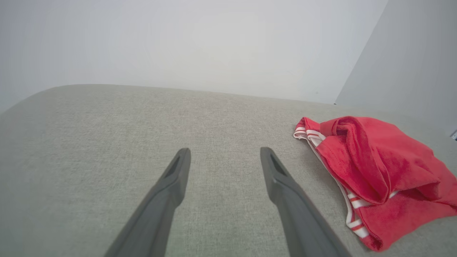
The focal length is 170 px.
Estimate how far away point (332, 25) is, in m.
0.570
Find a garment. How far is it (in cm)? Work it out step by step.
Location: (378, 178)
Edges: (350, 116), (417, 227)
Size in the image = √((417 − 350)² + (227 − 116)²) = 130 px
True size ≈ 14.4 cm
Distance from the camera = focal length × true size ÷ size in the image = 170 × 14.4 ÷ 130 = 18.8 cm
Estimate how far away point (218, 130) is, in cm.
27.6
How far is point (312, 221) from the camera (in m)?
0.063
